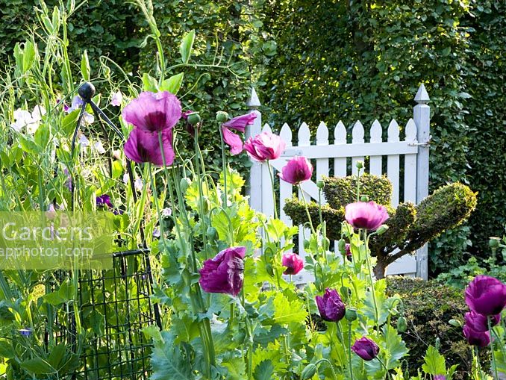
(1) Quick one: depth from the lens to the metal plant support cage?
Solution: From the lens, the metal plant support cage is about 3.17 m away.
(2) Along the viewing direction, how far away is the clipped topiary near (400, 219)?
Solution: In this image, the depth of the clipped topiary near (400, 219) is roughly 4.66 m.
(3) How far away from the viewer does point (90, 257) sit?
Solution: The picture puts point (90, 257) at a depth of 3.08 m.
